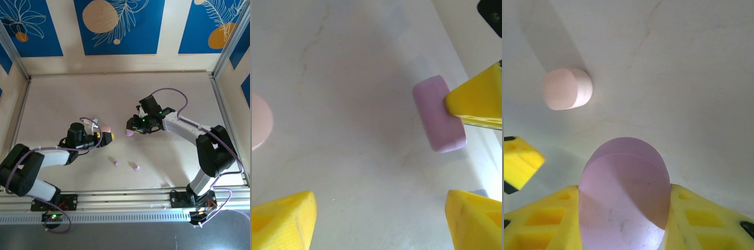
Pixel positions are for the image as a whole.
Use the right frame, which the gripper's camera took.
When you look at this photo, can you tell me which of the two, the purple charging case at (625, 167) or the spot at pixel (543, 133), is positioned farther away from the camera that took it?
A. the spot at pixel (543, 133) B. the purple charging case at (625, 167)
A
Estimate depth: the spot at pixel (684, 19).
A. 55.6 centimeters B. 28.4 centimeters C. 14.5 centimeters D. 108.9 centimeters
C
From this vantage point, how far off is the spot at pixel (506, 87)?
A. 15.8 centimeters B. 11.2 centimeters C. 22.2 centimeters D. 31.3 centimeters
D
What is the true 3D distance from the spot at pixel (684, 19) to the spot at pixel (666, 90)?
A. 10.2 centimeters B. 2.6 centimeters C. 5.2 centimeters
C
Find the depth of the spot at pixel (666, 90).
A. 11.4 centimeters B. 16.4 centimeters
B
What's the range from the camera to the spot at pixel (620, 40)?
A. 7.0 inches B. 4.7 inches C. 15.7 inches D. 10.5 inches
A
